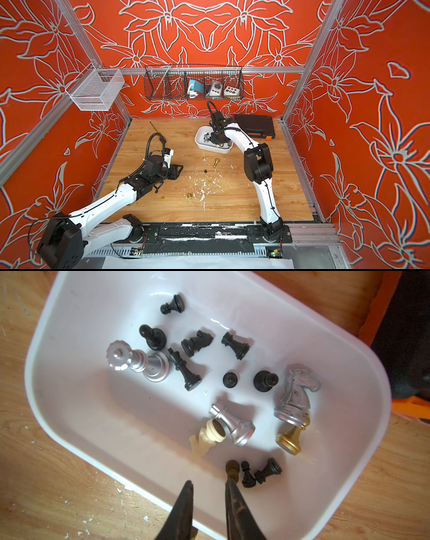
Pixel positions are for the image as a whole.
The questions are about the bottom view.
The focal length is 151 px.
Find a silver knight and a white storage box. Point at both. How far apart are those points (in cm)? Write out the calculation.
Silver knight: pixel (296, 394), depth ≈ 14.5 cm
White storage box: pixel (111, 419), depth ≈ 16.2 cm
Difference in the image plane ≈ 19.1 cm
Depth difference = 16.2 - 14.5 = 1.7 cm
Distance = sqrt(difference in the image plane^2 + depth difference^2) = sqrt(19.1^2 + 1.7^2) = 19.2 cm
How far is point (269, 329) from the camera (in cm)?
13.5
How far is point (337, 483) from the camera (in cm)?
11.1
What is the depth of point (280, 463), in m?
0.172
